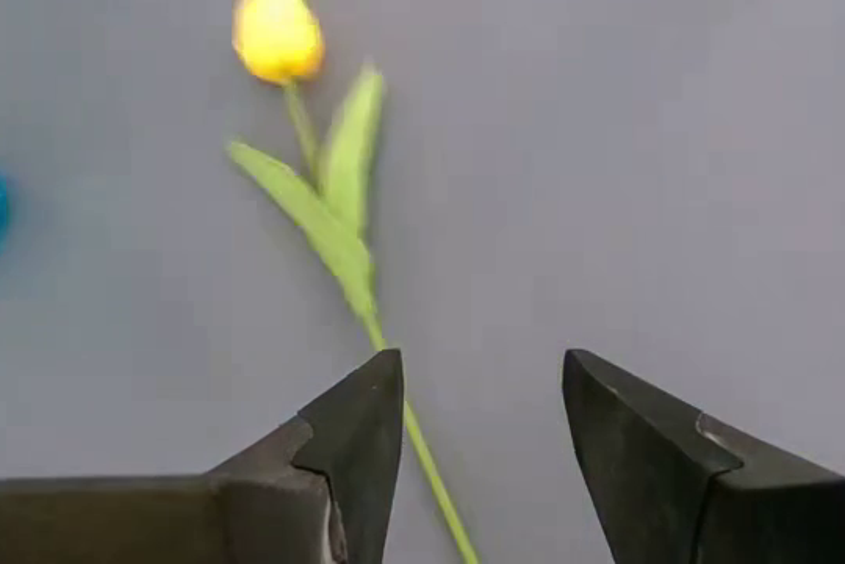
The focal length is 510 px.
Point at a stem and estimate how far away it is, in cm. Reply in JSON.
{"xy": [374, 329], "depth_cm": 20.6}
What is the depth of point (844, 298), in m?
0.21
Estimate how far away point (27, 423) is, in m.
0.19
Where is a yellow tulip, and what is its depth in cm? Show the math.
Pixel: (277, 30)
Edge pixels: (233, 42), (323, 42)
Span in pixels = 323 − 233 = 90 px
True span ≈ 4.1 cm
Depth = focal length × true span ÷ span in pixels = 510 × 4.1 ÷ 90 = 23.2 cm
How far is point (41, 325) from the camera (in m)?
0.20
